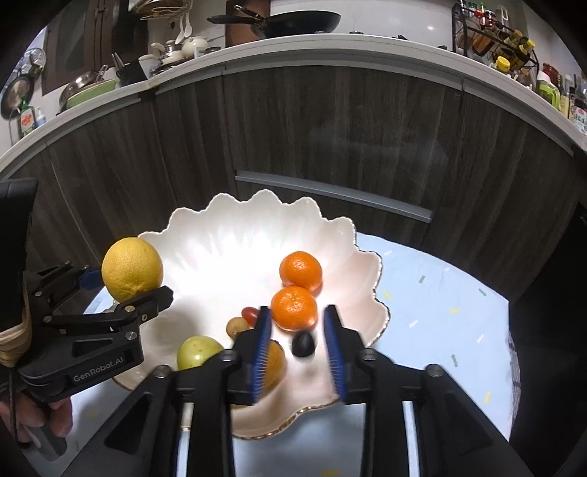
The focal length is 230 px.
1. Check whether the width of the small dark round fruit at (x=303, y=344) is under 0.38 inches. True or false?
False
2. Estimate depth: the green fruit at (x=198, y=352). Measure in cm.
Approximately 15.5 centimeters
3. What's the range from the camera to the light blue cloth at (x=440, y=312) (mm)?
Approximately 225 millimeters
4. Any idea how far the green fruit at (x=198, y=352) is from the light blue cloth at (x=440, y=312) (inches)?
Approximately 10.3 inches
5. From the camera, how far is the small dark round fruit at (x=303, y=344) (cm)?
Approximately 18.8 centimeters
